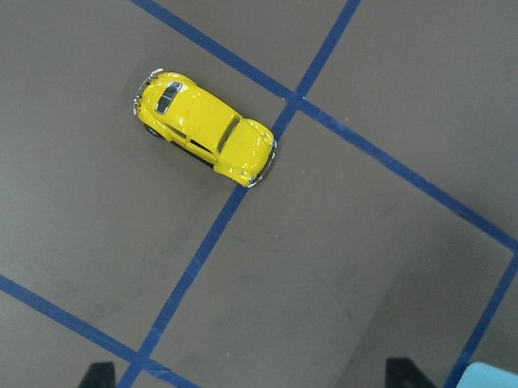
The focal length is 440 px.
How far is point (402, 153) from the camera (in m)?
0.368
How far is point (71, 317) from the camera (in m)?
0.337
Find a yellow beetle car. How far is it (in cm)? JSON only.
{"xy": [177, 112], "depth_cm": 31.2}
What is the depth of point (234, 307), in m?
0.352
